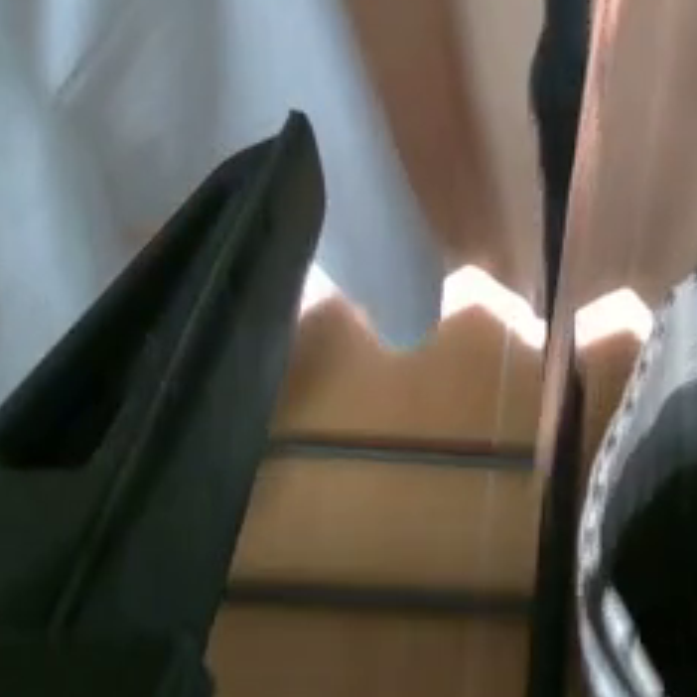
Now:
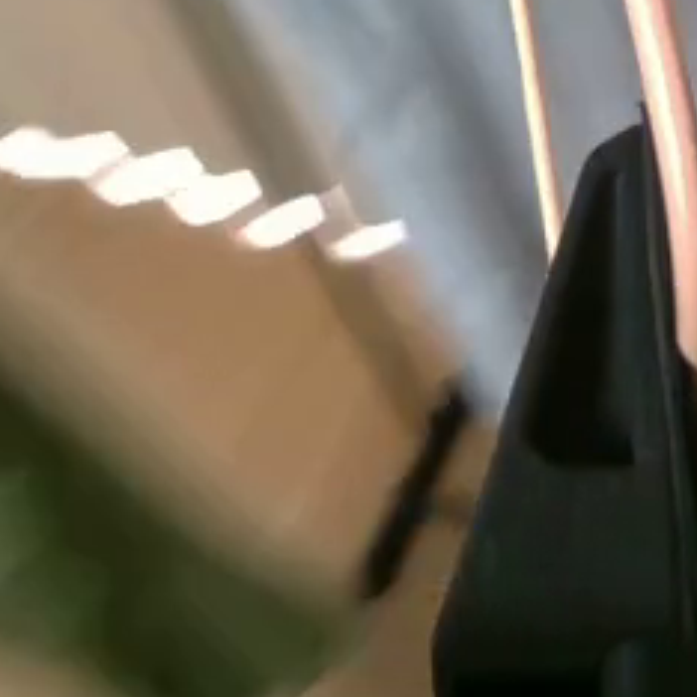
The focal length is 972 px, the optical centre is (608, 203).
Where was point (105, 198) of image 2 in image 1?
out of view
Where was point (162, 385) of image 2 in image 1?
out of view
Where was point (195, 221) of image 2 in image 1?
out of view
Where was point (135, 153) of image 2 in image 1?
out of view
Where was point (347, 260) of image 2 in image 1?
out of view
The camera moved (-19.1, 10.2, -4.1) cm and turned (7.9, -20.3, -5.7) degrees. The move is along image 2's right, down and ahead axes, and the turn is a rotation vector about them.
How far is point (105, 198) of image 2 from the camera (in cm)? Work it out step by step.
Same point in image 1: out of view, so can't triangulate
Depth by eye ≈ 177.2 cm
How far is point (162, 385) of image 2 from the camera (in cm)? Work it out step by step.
Same point in image 1: out of view, so can't triangulate
Depth by eye ≈ 150.7 cm
